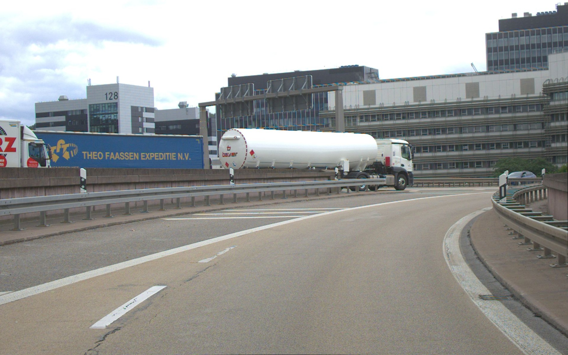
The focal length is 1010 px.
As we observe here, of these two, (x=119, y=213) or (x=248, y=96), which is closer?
(x=119, y=213)

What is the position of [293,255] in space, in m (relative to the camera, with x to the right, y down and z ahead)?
(0.18, 1.34, 16.67)

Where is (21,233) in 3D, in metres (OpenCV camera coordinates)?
(-5.06, 1.15, 19.69)

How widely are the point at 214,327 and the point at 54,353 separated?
180 centimetres

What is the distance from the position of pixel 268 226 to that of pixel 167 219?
9.80 feet

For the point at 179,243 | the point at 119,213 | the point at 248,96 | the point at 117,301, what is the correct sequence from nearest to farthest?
the point at 117,301 → the point at 179,243 → the point at 119,213 → the point at 248,96

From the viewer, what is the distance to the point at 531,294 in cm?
1157

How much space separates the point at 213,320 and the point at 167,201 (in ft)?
72.8

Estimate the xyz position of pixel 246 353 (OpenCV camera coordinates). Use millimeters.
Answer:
(-284, 1429, 8135)

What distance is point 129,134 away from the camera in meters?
64.8

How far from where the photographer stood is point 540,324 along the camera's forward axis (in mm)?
9825

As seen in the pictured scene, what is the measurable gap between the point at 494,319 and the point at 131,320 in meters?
3.59

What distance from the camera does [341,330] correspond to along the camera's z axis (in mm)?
9403

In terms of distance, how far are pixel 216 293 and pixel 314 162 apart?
43.4 m

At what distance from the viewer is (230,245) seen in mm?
18419

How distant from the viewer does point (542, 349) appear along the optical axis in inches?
335

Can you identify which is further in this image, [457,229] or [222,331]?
[457,229]

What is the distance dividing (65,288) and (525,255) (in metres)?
7.58

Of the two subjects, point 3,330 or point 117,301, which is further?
point 117,301

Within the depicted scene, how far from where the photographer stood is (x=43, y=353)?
8049 mm

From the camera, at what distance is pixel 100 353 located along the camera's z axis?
807 centimetres

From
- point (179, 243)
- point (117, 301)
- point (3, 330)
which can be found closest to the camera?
point (3, 330)

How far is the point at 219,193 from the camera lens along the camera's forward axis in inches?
1281
